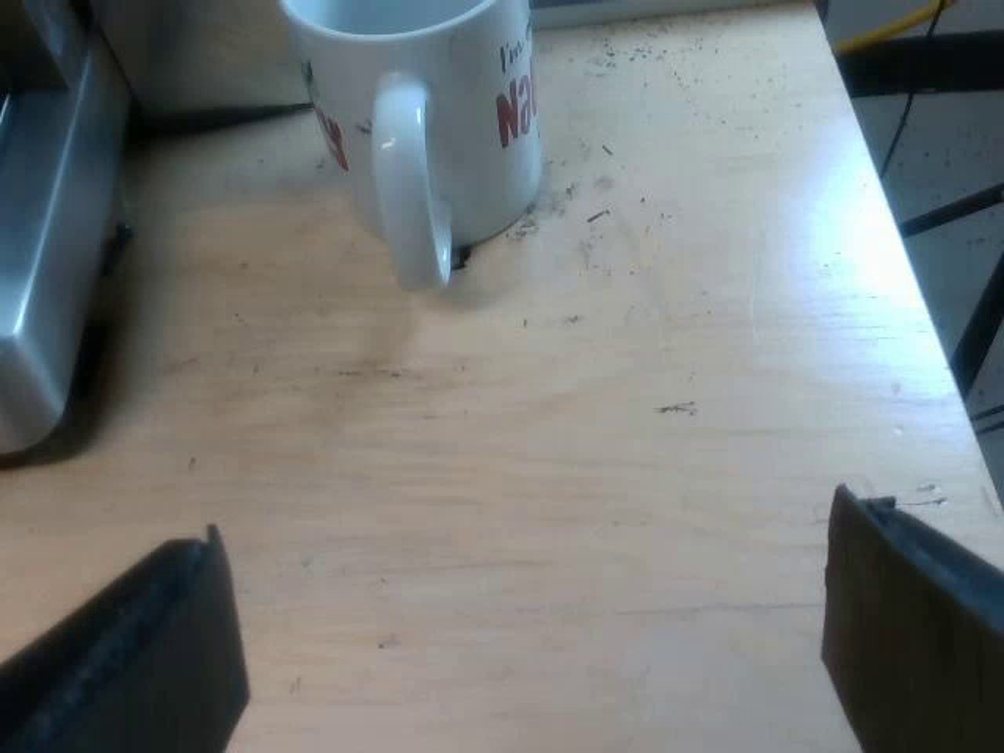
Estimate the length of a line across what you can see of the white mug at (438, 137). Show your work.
Actual span ~ 7.8 cm
Edges: (329, 146), (540, 129)
Span in the image = sqrt((540 - 329)**2 + (146 - 129)**2) = 212 px
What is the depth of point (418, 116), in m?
0.294
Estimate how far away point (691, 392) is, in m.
0.324
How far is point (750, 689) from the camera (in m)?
0.266
